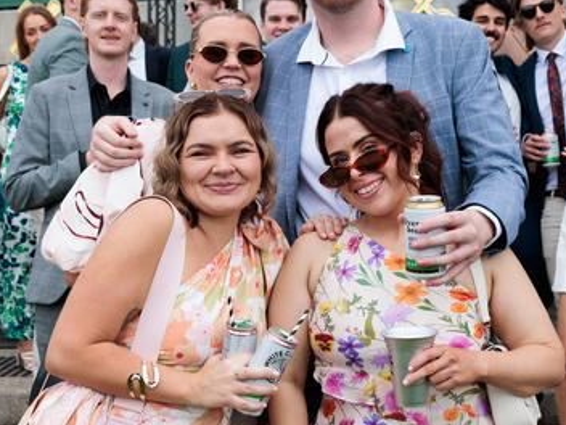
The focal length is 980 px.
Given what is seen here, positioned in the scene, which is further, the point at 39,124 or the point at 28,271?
the point at 28,271

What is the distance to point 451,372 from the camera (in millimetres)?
2138

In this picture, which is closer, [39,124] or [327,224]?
[327,224]

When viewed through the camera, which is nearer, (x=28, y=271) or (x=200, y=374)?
(x=200, y=374)

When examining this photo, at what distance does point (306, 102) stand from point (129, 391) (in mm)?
947

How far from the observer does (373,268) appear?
2.32 m

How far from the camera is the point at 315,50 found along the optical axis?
8.79 ft

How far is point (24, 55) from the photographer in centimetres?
544

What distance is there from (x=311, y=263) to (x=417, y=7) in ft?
22.1

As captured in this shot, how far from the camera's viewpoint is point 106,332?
85.4 inches

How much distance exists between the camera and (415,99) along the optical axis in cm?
242

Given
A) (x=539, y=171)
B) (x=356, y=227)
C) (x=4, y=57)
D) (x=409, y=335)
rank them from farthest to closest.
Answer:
(x=4, y=57) → (x=539, y=171) → (x=356, y=227) → (x=409, y=335)

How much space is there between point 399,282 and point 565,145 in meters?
2.65

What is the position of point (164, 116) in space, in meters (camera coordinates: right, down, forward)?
(-0.43, -0.34, 3.54)

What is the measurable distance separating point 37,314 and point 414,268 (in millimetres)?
1643

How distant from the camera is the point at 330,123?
2358 mm

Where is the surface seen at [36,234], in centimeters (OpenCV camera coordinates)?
(-140, 12, 553)

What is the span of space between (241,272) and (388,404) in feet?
1.49

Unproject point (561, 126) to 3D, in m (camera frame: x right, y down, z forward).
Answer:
(1.30, -0.40, 4.68)

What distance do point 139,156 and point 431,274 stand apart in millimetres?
790

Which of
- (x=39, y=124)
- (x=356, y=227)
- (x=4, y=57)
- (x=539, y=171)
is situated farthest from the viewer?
(x=4, y=57)

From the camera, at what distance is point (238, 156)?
2262 mm

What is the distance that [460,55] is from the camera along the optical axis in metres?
2.62
